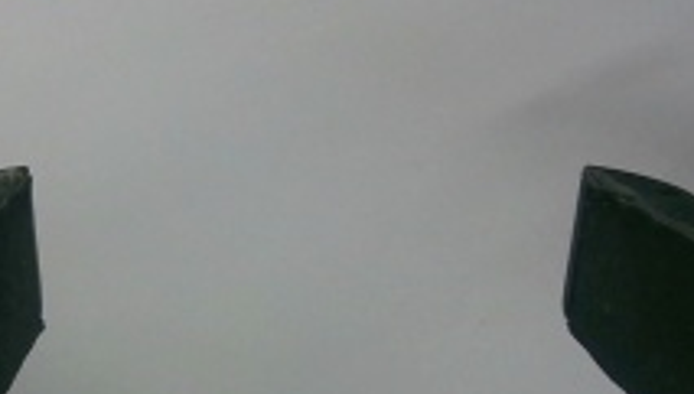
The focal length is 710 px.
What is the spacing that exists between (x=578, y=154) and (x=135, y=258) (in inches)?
8.77

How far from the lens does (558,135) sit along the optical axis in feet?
1.243

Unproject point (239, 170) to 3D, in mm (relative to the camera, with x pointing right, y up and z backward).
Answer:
(-50, 12, -323)

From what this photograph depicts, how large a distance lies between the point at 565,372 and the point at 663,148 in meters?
0.171

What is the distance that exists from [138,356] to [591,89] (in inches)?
11.88

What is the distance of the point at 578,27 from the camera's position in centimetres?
48.5

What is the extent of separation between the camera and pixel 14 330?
84 mm

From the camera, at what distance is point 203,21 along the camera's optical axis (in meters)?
0.436

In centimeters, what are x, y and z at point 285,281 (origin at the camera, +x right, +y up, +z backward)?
(-2.5, -3.2, -27.3)

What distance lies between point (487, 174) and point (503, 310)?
86mm

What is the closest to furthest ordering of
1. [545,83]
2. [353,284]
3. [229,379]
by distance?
1. [229,379]
2. [353,284]
3. [545,83]

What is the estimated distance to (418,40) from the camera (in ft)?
1.461

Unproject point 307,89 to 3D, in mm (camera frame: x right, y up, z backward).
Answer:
(-22, 59, -384)

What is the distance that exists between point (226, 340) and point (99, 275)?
5.7cm

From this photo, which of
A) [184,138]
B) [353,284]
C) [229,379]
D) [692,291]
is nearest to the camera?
[692,291]

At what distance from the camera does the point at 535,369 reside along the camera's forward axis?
25.9 centimetres

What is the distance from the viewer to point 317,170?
1.084 ft

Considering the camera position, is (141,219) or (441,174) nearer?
(141,219)

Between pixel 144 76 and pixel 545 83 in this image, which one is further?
pixel 545 83

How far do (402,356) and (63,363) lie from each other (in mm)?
116

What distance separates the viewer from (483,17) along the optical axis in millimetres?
481

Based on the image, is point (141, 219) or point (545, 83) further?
point (545, 83)

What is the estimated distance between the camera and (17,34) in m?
0.398
